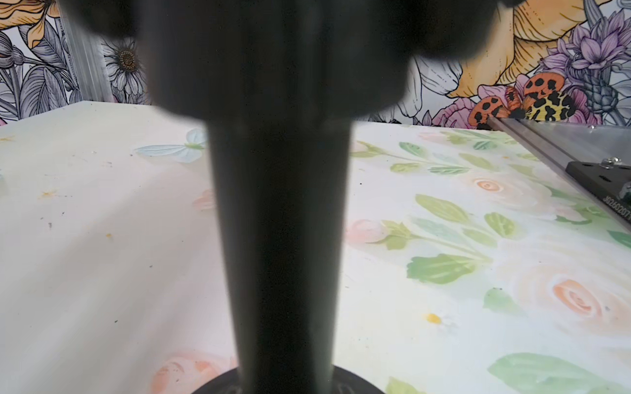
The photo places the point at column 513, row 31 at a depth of 529 mm.
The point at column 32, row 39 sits 520 mm from the camera.
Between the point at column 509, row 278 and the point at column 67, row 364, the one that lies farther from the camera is the point at column 509, row 278.
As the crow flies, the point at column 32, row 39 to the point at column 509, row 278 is 720 mm.
